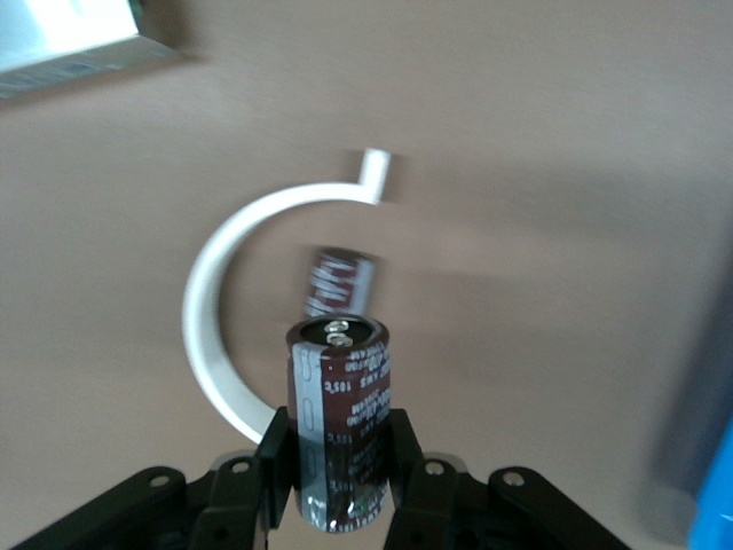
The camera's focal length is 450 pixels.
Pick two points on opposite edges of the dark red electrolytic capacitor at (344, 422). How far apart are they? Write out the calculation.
Actual span ≈ 2.8 cm
Endpoints: (291, 424), (387, 422)
Span in pixels = √((387 - 291)² + (424 - 422)²) = 96 px
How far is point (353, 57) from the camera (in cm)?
21.7
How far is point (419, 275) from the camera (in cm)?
24.8
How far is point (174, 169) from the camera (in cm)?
23.8
